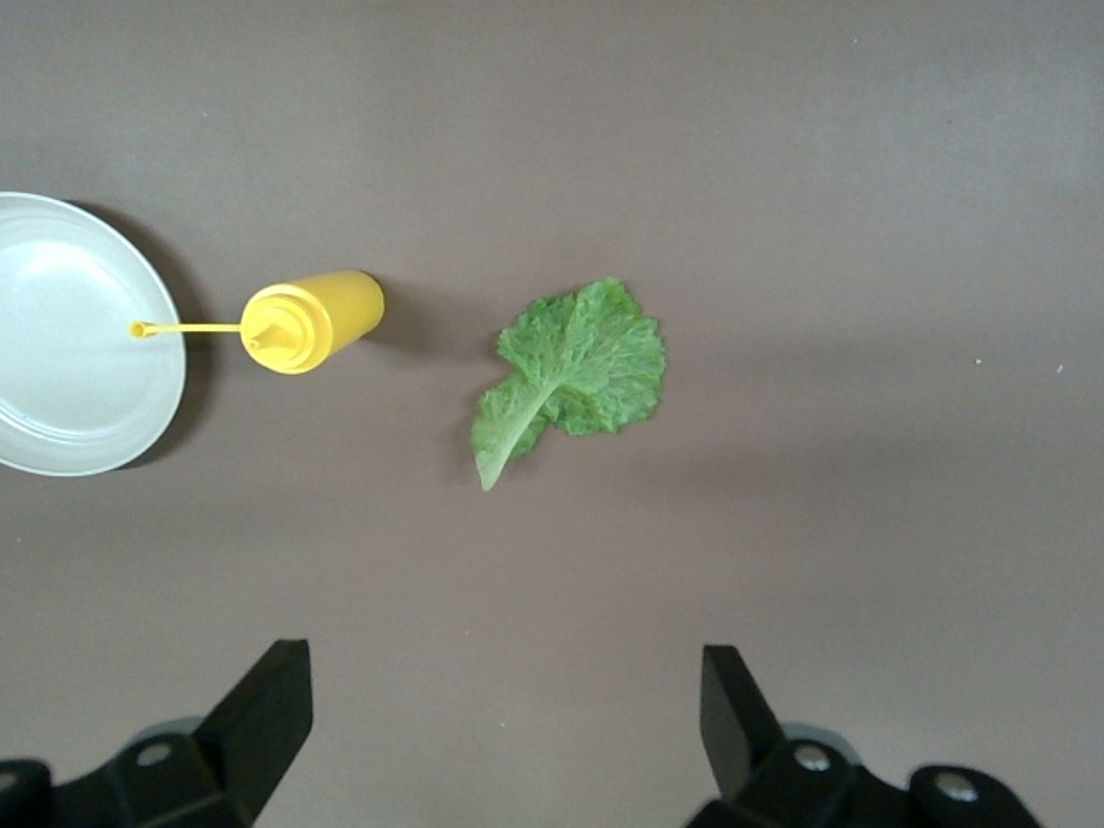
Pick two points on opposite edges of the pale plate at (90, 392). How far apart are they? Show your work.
Real size ≈ 18.7 cm
Edges: (93, 216), (93, 473)
Apparent size = 473 - 216 = 257 px
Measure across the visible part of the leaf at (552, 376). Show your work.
Real size ≈ 14.1 cm
Edges: (480, 409), (657, 331)
Apparent size = √((657 - 480)² + (409 - 331)²) = 193 px
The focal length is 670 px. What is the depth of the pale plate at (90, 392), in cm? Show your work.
Distance = focal length · real size / apparent size = 670 · 18.7 / 257 = 48.8 cm
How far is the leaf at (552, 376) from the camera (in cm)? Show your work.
Distance = focal length · real size / apparent size = 670 · 14.1 / 193 = 48.9 cm
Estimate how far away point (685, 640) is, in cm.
56.6
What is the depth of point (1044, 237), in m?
0.483
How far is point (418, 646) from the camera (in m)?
0.563
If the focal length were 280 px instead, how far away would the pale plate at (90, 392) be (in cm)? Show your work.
Distance = focal length · real size / apparent size = 280 · 18.7 / 257 = 20.4 cm
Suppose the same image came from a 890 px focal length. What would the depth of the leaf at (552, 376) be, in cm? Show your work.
Distance = focal length · real size / apparent size = 890 · 14.1 / 193 = 65.0 cm
